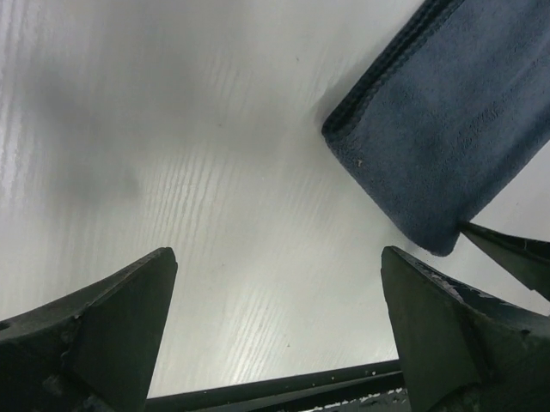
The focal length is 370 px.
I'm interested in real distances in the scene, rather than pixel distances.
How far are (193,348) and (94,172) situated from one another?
0.411 ft

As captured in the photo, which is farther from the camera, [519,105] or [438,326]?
[519,105]

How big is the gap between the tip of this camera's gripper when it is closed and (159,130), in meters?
0.072

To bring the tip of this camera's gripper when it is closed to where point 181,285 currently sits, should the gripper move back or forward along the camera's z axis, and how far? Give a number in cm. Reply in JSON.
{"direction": "forward", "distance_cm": 5.1}

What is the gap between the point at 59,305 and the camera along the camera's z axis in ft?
0.292

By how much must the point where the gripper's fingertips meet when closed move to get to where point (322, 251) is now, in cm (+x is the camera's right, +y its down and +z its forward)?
(3.0, 1.0, 8.7)

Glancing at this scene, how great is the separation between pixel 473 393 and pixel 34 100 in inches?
6.35

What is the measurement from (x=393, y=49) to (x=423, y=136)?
5.7cm

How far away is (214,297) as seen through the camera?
214 millimetres

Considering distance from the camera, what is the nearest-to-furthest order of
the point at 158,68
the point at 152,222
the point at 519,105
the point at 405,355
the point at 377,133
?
the point at 405,355 < the point at 158,68 < the point at 152,222 < the point at 377,133 < the point at 519,105

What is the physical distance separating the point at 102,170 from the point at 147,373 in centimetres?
8.4

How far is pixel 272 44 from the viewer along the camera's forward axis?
164mm

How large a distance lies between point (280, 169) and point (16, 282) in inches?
5.14

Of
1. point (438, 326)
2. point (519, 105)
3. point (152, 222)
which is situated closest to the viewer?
point (438, 326)

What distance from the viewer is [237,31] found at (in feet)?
0.507

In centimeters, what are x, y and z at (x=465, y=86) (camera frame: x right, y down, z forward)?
(11.2, -7.1, 21.6)

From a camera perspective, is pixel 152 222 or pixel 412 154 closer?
pixel 152 222

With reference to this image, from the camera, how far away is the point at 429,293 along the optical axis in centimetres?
9.9

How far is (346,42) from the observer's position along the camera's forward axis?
179 millimetres

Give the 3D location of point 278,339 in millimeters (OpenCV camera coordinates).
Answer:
(3, 93, 257)

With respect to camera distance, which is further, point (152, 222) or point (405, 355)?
point (152, 222)

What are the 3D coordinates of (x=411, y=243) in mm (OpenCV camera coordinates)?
(102, 28, 276)

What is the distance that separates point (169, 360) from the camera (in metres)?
0.222

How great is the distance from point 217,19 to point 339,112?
76 millimetres

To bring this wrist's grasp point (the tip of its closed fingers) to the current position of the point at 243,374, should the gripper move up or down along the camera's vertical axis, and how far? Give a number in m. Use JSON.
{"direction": "down", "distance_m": 0.099}

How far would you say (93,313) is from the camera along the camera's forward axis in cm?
8.5

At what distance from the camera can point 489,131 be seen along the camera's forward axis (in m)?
0.241
